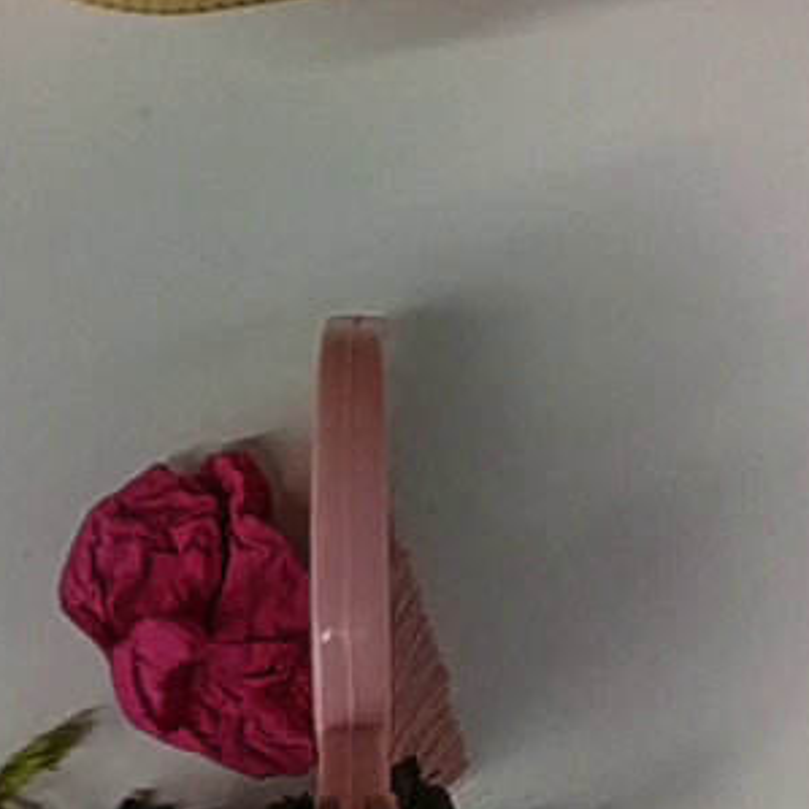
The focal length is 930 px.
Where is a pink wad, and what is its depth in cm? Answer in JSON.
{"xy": [185, 580], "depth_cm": 19.2}
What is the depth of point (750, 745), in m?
0.25
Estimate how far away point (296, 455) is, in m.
0.22
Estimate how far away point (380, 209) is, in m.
0.23
